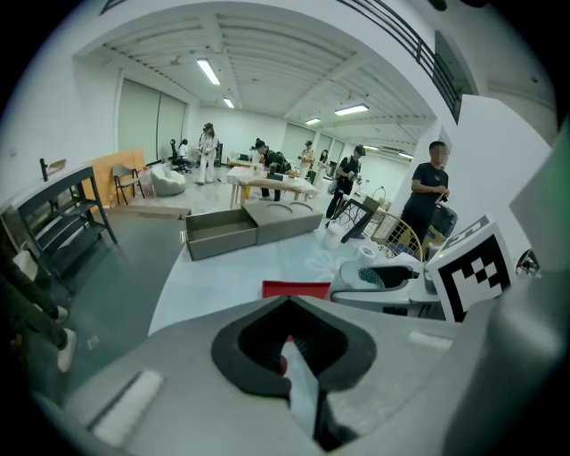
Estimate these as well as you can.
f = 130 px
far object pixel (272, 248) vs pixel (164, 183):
Pixel (164, 183)
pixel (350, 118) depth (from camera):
3.0 m
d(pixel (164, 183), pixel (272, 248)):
3.1 m
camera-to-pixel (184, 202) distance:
2.1 m
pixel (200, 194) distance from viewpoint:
2.5 m
